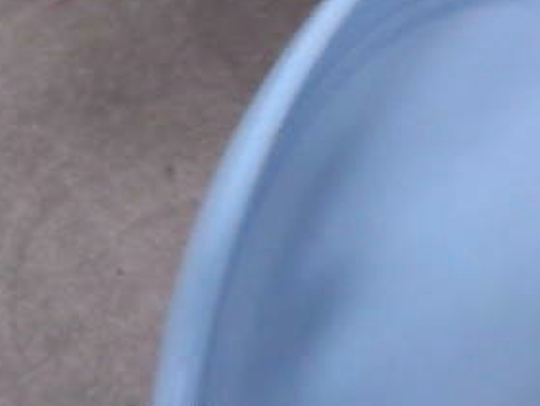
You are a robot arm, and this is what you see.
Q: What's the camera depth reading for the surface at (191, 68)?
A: 28.4 cm
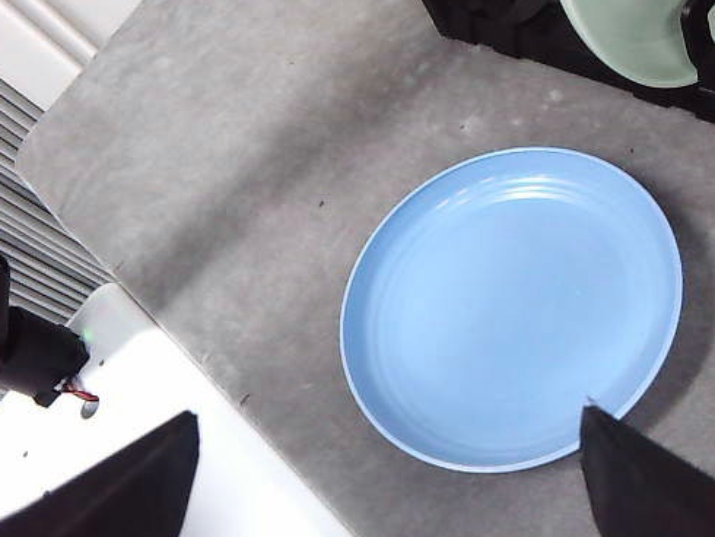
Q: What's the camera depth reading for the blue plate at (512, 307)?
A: 37.9 cm
